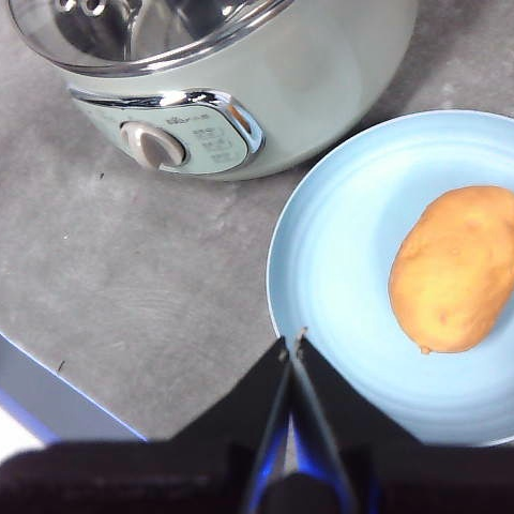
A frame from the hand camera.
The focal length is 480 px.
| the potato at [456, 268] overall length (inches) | 3.6 |
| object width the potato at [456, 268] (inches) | 2.3 |
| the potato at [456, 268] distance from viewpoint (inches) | 9.3 |
